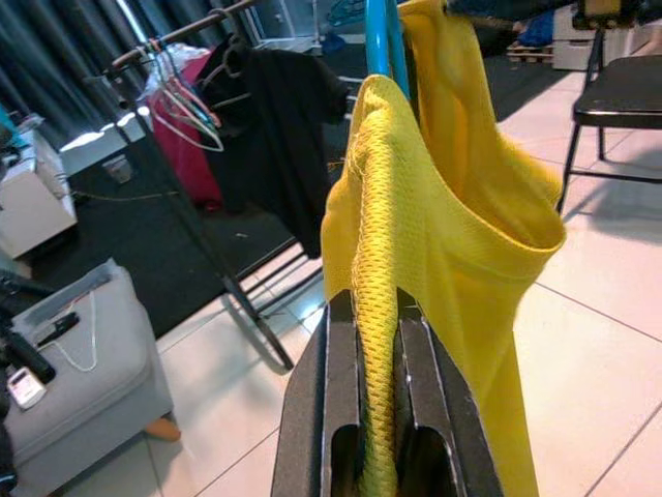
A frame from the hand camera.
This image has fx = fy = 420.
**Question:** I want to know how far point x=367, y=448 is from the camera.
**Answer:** 7.2cm

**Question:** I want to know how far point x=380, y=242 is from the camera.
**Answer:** 9.2cm

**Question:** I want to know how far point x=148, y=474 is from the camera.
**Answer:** 102.2cm

